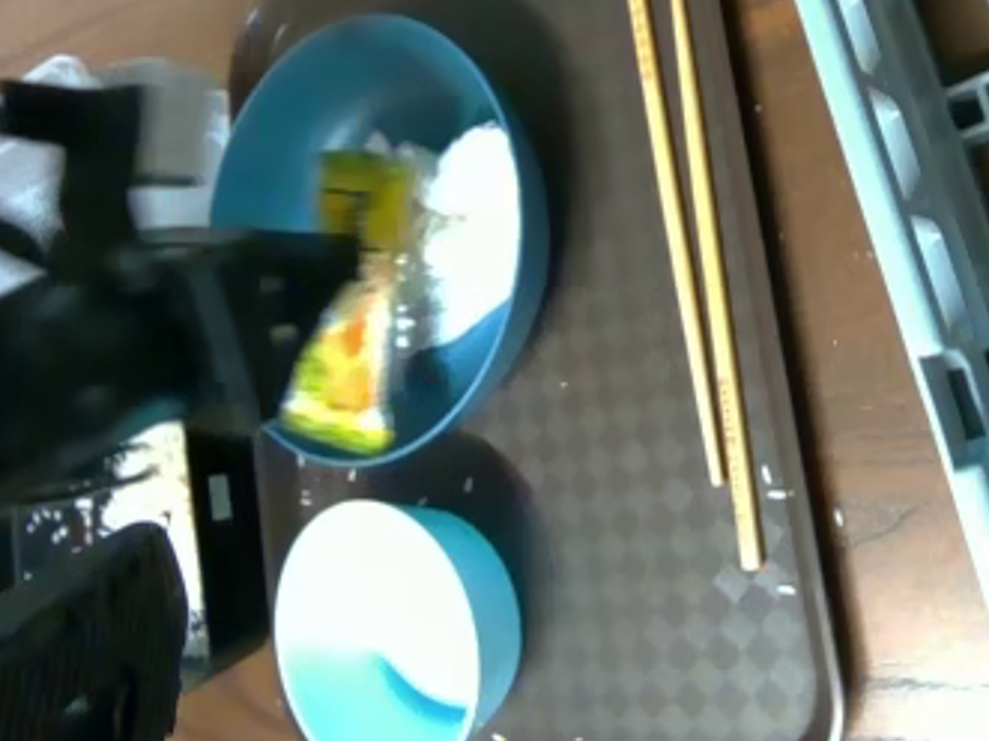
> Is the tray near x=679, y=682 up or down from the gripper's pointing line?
down
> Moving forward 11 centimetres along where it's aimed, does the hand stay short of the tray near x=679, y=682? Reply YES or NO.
YES
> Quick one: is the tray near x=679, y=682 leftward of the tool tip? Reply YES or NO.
NO
